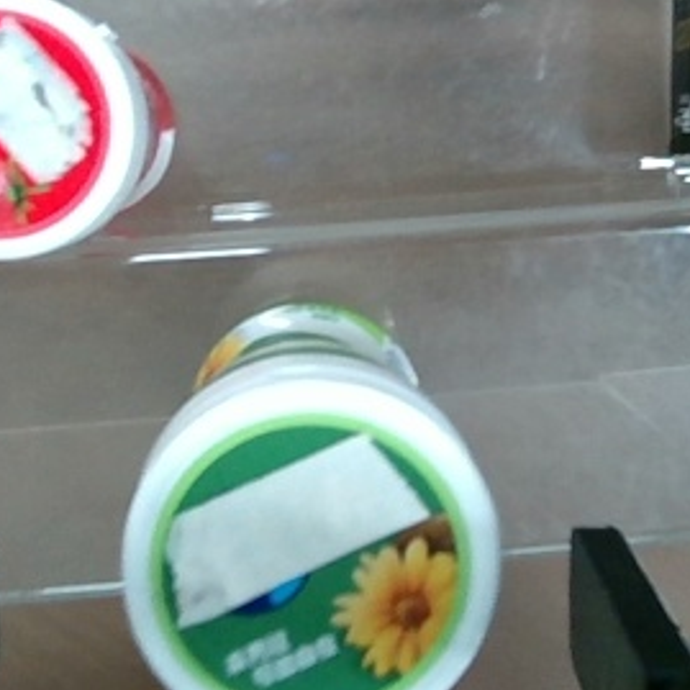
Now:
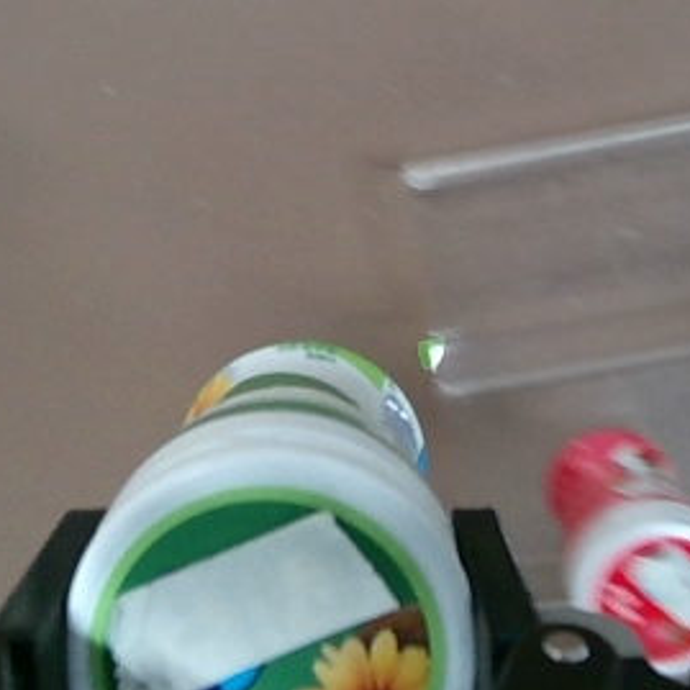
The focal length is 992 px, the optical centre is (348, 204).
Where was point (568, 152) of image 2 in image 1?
out of view
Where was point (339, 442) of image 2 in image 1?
moved
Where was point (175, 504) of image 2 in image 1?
moved
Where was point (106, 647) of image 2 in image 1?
moved
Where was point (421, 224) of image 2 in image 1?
out of view
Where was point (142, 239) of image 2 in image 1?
out of view
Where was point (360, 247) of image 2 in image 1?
out of view
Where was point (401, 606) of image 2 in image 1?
moved
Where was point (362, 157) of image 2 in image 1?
out of view
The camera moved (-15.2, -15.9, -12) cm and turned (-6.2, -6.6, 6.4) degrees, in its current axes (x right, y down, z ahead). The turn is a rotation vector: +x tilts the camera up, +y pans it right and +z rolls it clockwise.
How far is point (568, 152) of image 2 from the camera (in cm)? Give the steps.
In image 1: out of view, so can't triangulate
Depth by eye ≈ 46.5 cm
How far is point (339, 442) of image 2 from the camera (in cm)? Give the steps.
In image 1: it moved, so can't triangulate
Depth by eye ≈ 13.0 cm
